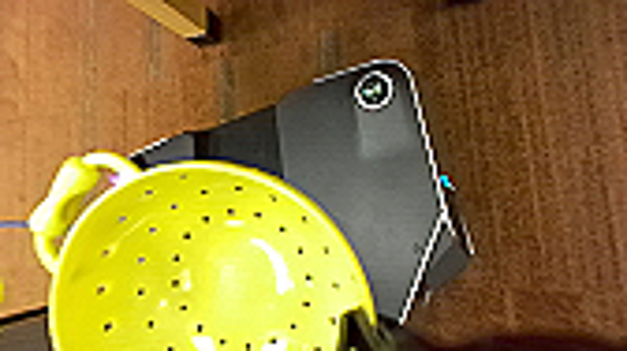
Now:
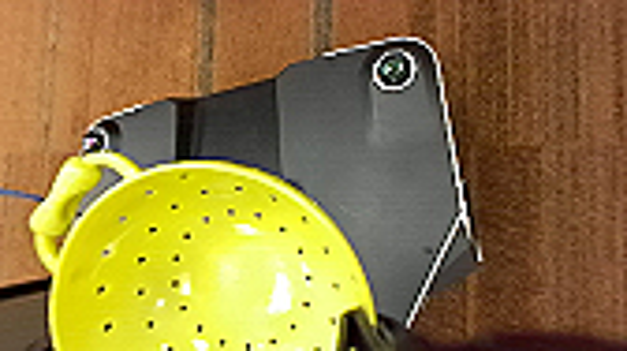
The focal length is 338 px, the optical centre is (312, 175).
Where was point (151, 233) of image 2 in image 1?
moved
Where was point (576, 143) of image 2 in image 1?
[618, 293]
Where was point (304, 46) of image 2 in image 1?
hidden
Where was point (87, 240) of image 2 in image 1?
on the gripper
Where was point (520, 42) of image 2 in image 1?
[545, 185]
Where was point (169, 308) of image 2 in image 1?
moved
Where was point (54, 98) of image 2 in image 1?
hidden
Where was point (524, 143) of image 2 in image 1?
[561, 291]
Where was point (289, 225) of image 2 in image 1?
moved
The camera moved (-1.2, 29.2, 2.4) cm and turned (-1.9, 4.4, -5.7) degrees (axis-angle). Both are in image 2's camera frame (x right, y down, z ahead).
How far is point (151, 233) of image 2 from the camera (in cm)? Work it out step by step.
Match in image 1: it moved, so can't triangulate
Depth by eye ≈ 14.4 cm
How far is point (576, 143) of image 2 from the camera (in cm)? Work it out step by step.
Match in image 1: (618, 293)
Lens distortion: small
Corrected for the turn = (618, 293) rotated by (1.9, -4.4, 5.7) degrees = (559, 300)
Shift in y = 300 - 143 = 157 px
Pixels from centre = 300 - 175 = 125 px
Depth = (focal length · move down - pixels from centre · move ahead) / shift = (338 · 29.2 - 125 · 2.4) / 157 = (9869.6 - 300) / 157 = 9569.6 / 157 = 61.0 cm
